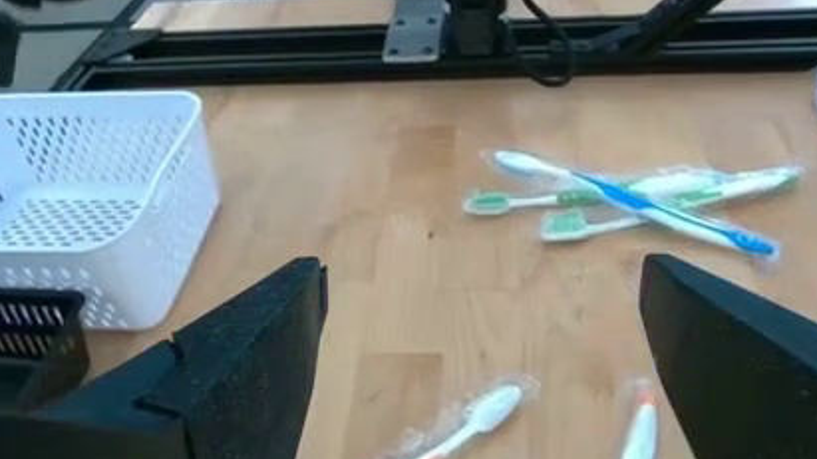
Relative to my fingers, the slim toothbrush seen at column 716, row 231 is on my right.
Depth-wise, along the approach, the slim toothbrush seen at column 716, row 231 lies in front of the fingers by 0.277 meters.
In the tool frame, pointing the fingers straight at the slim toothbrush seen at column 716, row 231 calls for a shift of 0.180 meters right and 0.125 meters down.
